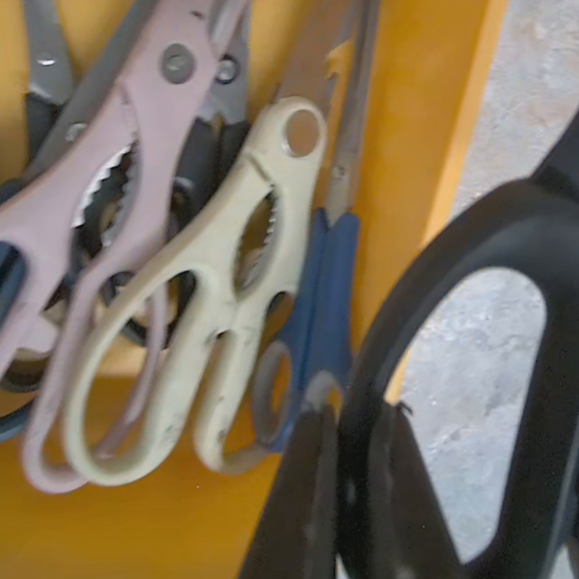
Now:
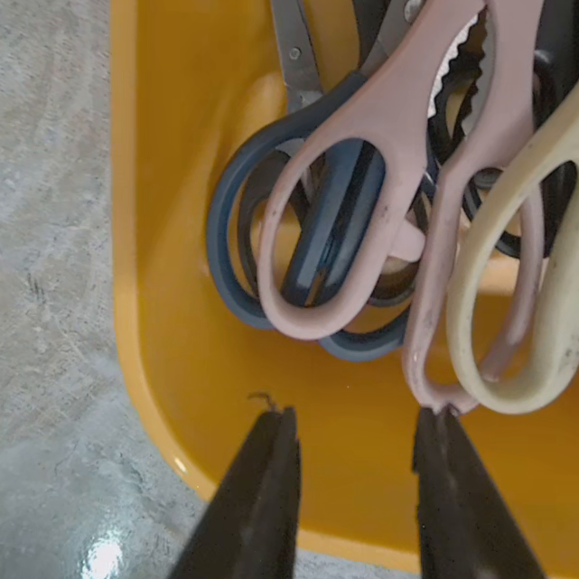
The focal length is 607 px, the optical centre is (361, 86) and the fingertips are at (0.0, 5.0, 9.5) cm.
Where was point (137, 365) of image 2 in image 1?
out of view
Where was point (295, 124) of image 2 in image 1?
out of view
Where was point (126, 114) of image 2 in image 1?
out of view
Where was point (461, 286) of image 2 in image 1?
[78, 377]
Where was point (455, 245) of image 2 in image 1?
[84, 339]
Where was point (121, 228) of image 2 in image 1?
out of view
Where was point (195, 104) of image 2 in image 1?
out of view
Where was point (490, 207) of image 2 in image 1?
[114, 308]
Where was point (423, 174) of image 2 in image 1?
[62, 276]
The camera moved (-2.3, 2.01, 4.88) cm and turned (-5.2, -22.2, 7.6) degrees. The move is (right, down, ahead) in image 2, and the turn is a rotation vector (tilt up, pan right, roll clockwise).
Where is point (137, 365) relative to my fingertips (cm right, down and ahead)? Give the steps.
Same point in image 1: out of view, so can't triangulate
Depth by eye ≈ 13.4 cm
Right of the camera ≈ -4.9 cm
Down from the camera ≈ 5.7 cm
From the fingertips = (right, down, depth) − fingertips = (-4.9, 5.7, 13.4) − (0.0, 5.0, 9.5) = (-4.9, 0.7, 3.9) cm
Would closing now pinch that exact spot? no
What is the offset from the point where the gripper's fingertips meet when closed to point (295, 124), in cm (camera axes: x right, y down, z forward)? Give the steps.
Same point in image 1: out of view, so can't triangulate
Depth by eye ≈ 15.8 cm
Right of the camera = (x − centre x) × depth / focal length = (295 − 361) × 15.8 / 607 = -1.7 cm
Down from the camera = (y − centre y) × depth / focal length = (124 − 86) × 15.8 / 607 = 1.0 cm
From the fingertips = (right, down, depth) − fingertips = (-1.7, 1.0, 15.8) − (0.0, 5.0, 9.5) = (-1.7, -4.0, 6.3) cm
Would closing now pinch that exact spot? no
